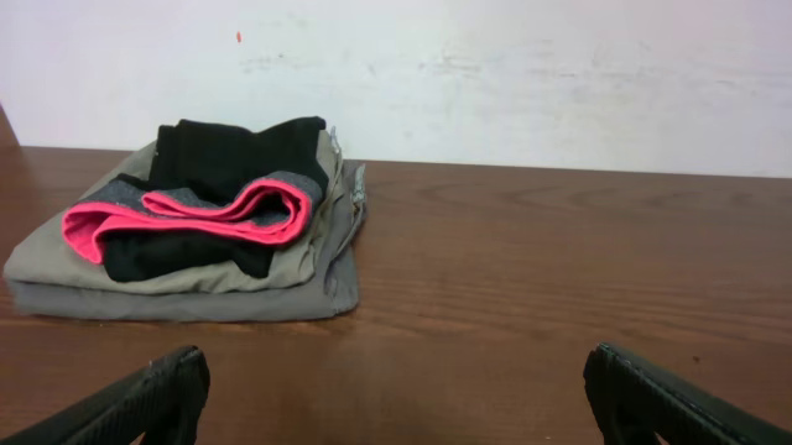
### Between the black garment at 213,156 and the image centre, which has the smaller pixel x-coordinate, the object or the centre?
The object

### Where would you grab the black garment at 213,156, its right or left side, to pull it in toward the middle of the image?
Right

